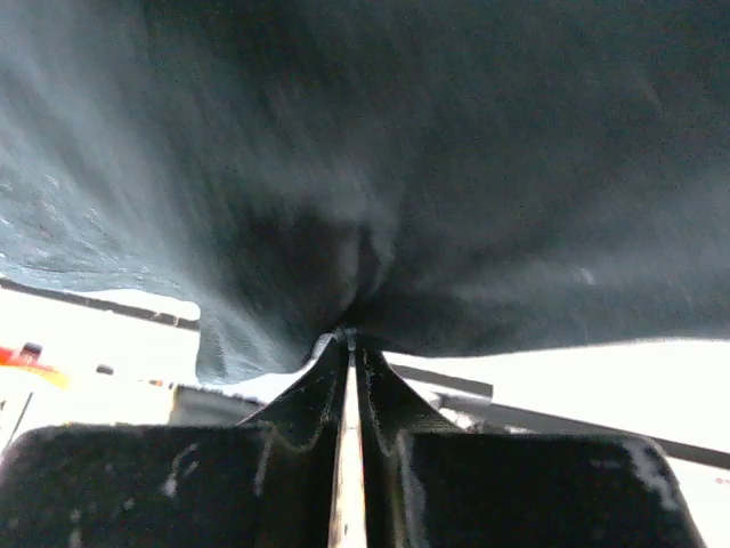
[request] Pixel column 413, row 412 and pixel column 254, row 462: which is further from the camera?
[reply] pixel column 413, row 412
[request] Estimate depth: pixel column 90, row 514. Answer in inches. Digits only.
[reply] 1.2
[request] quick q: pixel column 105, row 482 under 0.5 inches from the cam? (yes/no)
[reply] no
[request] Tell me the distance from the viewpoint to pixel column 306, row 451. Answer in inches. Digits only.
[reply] 1.6
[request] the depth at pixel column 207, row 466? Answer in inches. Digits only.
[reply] 1.3
